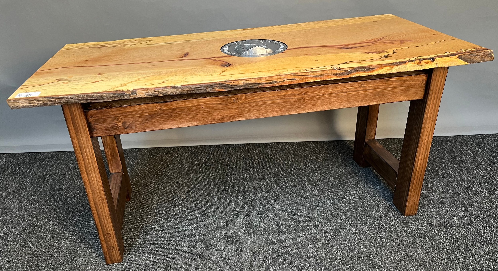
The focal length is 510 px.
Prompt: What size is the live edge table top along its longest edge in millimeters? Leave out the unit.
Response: 1105

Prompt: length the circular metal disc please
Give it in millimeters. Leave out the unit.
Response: 163

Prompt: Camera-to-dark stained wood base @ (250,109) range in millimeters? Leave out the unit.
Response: 1154

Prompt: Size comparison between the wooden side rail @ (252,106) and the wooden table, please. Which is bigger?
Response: wooden table

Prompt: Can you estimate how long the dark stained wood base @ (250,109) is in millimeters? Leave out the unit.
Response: 836

